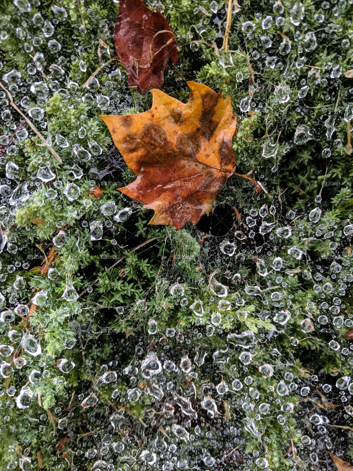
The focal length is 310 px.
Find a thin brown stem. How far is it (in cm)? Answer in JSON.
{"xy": [119, 261], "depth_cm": 16.2}
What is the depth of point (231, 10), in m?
0.14
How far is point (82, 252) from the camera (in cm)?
15.3
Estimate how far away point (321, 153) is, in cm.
15.6
